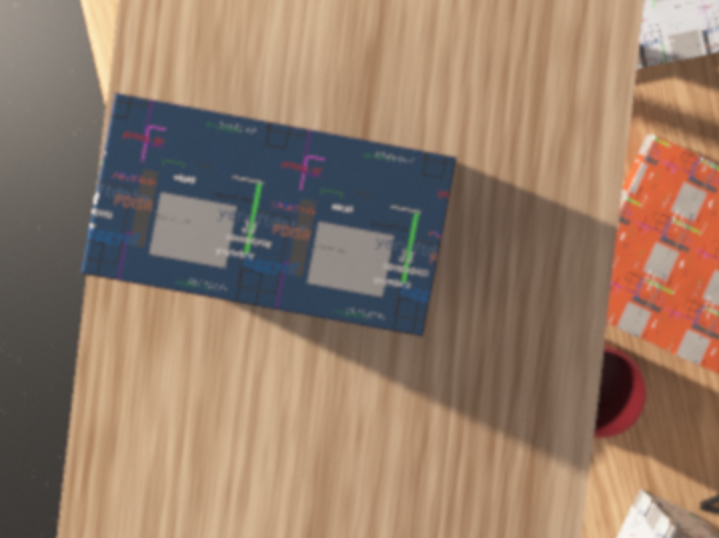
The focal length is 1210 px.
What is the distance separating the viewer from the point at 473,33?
0.481m

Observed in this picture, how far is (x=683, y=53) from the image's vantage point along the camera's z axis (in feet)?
3.585

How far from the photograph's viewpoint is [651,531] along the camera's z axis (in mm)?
1084

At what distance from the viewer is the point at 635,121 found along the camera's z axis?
3.665ft

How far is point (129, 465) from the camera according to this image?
49.8 cm

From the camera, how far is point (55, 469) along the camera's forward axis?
79.94 inches

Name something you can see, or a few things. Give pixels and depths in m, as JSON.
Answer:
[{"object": "box", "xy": [269, 215], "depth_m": 0.409}]

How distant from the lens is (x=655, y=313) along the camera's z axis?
110.7 centimetres

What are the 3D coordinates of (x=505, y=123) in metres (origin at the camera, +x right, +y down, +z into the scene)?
(0.059, -0.059, 0.485)

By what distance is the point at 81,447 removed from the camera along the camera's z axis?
49.7cm
